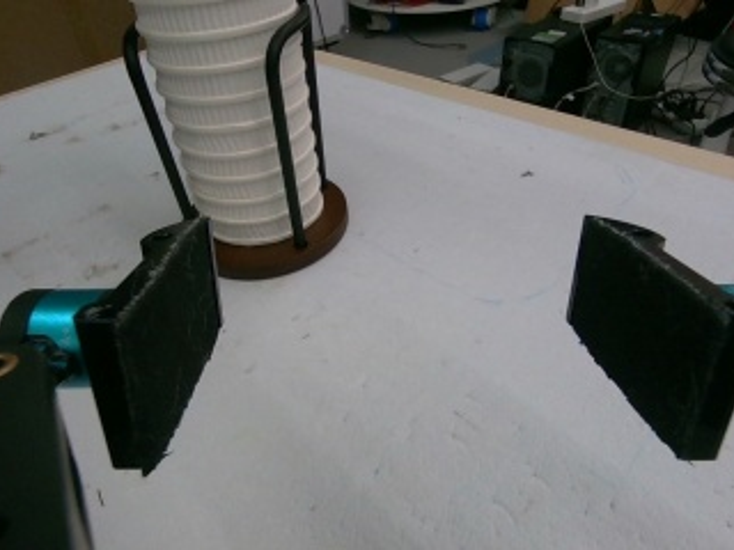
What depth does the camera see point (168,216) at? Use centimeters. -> 34.3 centimeters
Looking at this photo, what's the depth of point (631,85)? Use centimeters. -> 150.9 centimeters
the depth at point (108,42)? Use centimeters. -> 172.4 centimeters
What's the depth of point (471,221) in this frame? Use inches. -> 12.6 inches
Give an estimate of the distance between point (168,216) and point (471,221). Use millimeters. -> 206 millimeters
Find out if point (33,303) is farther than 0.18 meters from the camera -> no
